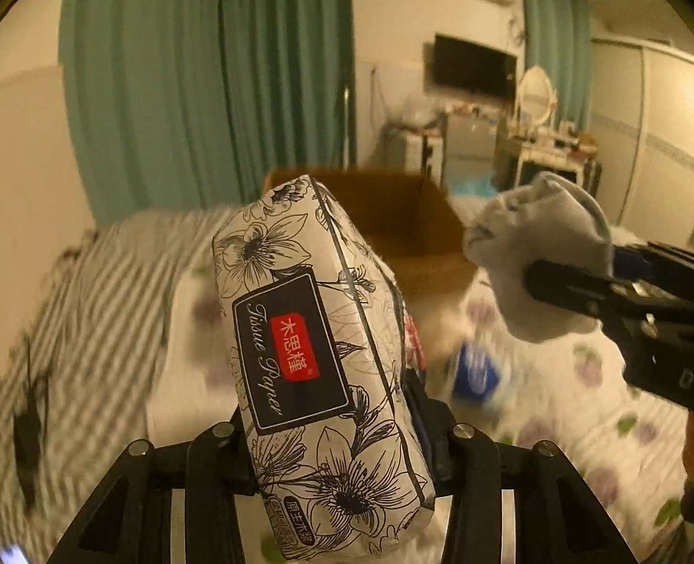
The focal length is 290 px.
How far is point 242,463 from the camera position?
2.61 inches

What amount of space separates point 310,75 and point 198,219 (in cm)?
175.7

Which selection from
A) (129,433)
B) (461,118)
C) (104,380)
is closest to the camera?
(129,433)

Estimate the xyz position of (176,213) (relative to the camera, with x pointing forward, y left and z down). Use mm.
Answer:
(572, 383, -161)

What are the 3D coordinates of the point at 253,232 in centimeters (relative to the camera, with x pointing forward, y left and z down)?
(9.4, 3.1, -1.7)

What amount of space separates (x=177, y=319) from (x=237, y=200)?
1876 mm

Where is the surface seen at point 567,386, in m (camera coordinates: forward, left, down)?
(0.214, -0.217, 0.097)

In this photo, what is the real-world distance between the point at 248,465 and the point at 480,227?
0.427 ft

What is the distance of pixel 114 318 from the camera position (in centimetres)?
26.8

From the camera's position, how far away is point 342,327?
0.075 meters

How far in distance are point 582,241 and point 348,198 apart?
33.0 cm

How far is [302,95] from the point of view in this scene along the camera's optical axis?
5.747 feet

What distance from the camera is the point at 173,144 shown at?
1.037m

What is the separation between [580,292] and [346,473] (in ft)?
0.325

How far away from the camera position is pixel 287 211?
9.4cm

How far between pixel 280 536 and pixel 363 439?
0.040 meters

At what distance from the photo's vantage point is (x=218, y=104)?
150.4 centimetres

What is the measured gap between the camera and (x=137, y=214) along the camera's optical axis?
555mm

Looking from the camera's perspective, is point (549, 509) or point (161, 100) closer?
point (549, 509)

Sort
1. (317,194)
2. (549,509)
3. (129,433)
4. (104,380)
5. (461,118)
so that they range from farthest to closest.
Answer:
(461,118)
(104,380)
(129,433)
(317,194)
(549,509)

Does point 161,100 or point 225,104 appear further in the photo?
point 225,104

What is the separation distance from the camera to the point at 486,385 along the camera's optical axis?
0.201 metres

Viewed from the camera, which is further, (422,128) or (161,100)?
(422,128)
